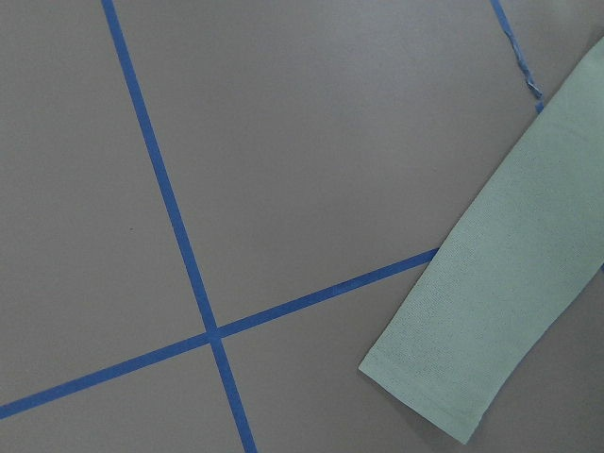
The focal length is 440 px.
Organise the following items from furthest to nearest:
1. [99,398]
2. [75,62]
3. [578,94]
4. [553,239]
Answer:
[578,94] > [553,239] > [75,62] > [99,398]

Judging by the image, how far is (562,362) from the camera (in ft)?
1.43

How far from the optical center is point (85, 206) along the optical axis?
15.35 inches

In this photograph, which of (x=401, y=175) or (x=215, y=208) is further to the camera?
(x=401, y=175)

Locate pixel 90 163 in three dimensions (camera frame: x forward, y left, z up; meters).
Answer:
(0.396, 0.192, 0.059)

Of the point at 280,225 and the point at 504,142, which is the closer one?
the point at 280,225

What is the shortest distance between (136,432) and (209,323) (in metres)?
0.11

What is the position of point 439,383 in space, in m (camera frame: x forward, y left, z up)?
(0.411, -0.128, -0.145)

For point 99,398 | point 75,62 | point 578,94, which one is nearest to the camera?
point 99,398

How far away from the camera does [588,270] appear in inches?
17.92

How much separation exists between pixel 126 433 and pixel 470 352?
1.042 feet

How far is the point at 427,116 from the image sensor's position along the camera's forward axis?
0.46 meters

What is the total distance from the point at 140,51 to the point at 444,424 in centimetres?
45.1

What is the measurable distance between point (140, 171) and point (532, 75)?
42.6cm

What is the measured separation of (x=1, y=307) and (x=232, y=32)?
0.33 m

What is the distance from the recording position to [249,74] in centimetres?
43.2

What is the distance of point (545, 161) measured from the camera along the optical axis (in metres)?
0.47

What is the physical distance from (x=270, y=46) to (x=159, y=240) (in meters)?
0.22

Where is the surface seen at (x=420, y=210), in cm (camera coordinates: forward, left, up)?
(43.8, -11.8, 1.8)

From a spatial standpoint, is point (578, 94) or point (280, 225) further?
point (578, 94)

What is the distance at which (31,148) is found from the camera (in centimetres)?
39.0

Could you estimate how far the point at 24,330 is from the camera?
1.205 ft

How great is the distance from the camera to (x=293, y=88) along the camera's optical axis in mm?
437
